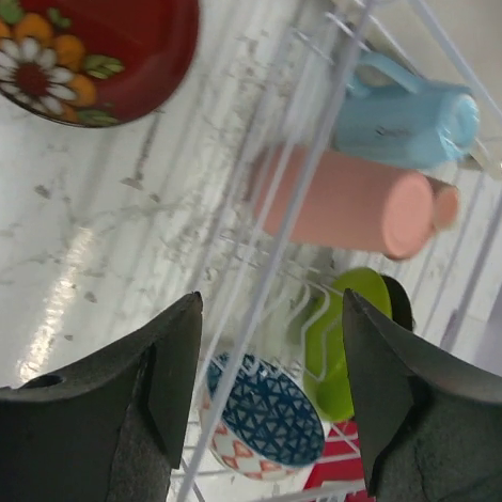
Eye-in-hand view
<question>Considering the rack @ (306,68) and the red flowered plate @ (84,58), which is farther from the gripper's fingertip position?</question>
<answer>The rack</answer>
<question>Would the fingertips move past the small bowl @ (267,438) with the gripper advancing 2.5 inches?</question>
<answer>Yes</answer>
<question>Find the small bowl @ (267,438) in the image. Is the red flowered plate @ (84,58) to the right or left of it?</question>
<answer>Left</answer>
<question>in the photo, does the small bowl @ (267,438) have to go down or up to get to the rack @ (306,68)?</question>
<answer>Up</answer>
